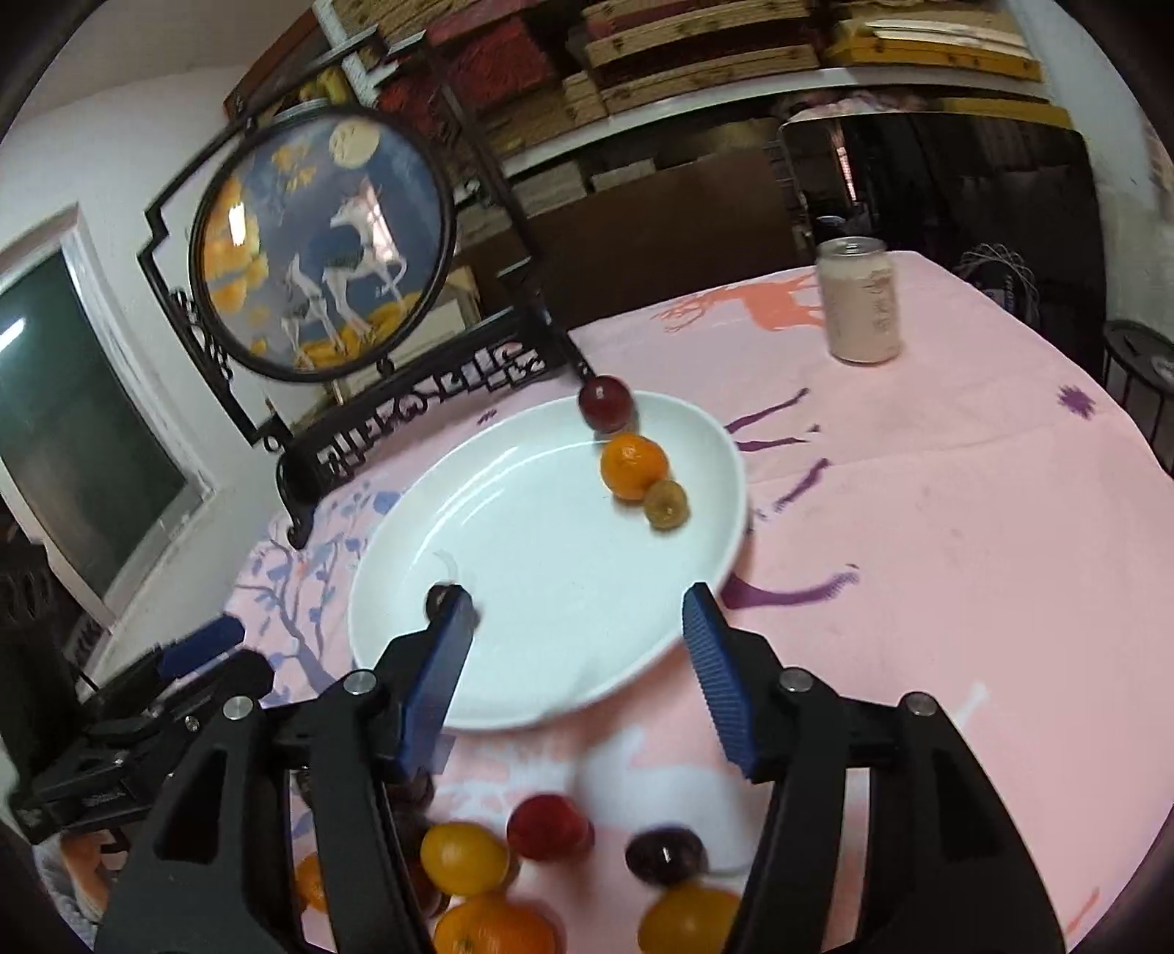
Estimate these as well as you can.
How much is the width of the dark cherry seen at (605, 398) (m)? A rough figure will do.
Just about 0.04 meters.

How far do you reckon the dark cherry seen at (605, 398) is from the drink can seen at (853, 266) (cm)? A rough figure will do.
Around 21 centimeters.

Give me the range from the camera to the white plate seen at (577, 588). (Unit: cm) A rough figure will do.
Estimated at 24 centimeters.

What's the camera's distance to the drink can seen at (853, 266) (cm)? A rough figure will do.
Somewhere near 25 centimeters.

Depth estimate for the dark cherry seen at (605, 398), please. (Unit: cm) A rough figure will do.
30 centimeters or so.

